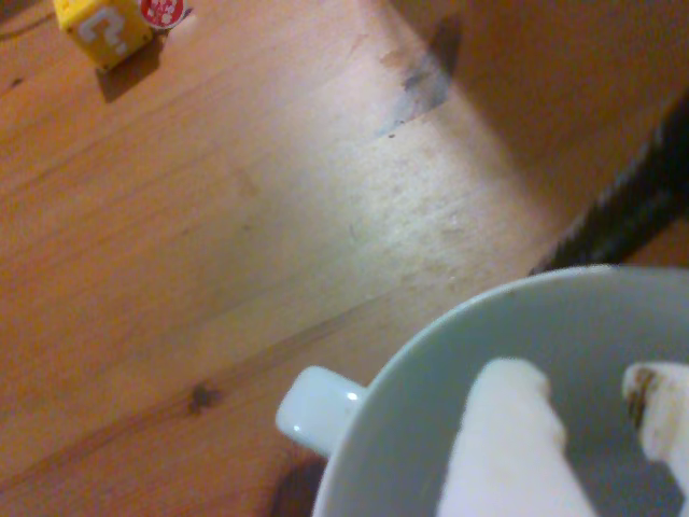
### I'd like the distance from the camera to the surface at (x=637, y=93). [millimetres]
118 millimetres

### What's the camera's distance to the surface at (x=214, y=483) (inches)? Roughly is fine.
5 inches

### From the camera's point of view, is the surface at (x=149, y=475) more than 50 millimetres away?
Yes

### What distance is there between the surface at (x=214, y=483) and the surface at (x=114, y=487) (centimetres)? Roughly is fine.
5 centimetres

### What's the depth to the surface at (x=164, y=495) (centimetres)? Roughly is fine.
12 centimetres

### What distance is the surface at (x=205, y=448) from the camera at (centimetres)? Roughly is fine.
12 centimetres

